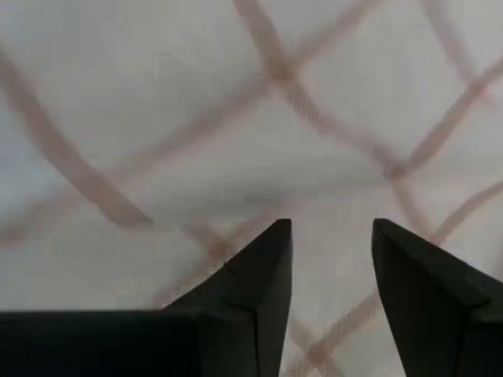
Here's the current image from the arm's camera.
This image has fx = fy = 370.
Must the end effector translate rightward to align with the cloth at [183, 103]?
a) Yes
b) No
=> b) No
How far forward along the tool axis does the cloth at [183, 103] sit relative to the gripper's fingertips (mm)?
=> 7 mm
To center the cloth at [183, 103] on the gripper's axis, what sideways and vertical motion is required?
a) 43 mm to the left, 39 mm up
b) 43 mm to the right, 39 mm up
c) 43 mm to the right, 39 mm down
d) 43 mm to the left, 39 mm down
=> a) 43 mm to the left, 39 mm up
